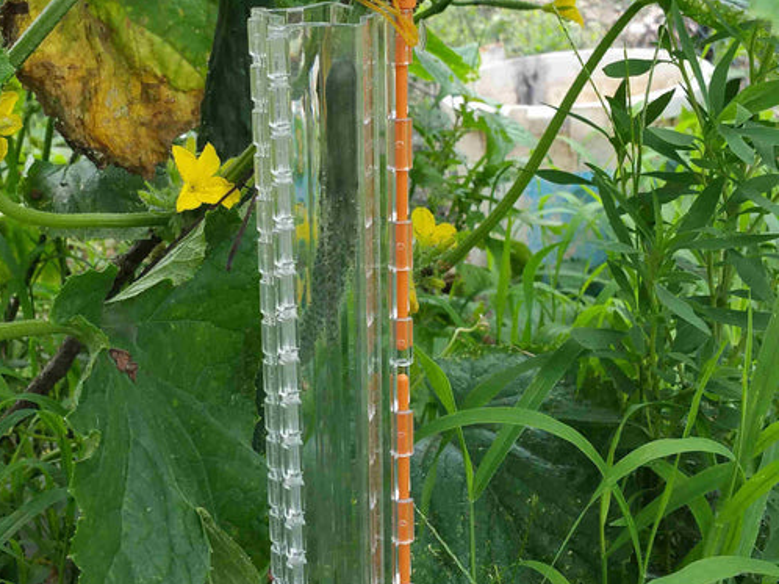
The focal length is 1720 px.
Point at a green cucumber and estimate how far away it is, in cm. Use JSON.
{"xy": [233, 25], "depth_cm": 73.8}
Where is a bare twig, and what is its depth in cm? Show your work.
Location: (71, 343)
Edge pixels: (8, 417), (154, 237)
Size in the image = √((154 − 8)² + (417 − 237)²) = 232 px
Actual size ≈ 11.2 cm
Depth = focal length × actual size ÷ size in the image = 1720 × 11.2 ÷ 232 = 83.0 cm
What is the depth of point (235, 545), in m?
0.69
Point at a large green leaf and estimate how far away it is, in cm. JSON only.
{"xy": [169, 447], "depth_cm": 70.4}
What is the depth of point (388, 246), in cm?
62.0
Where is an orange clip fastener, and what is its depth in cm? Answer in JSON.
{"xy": [398, 320], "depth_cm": 63.0}
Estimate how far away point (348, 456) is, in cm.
63.5
